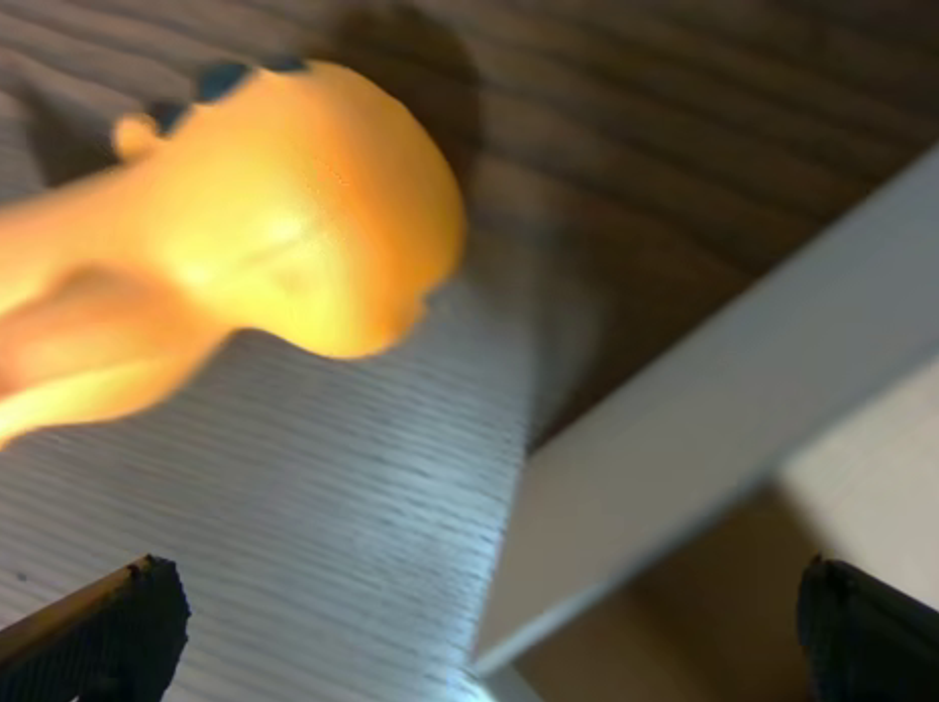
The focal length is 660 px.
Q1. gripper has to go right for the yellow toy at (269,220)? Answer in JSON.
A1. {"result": false}

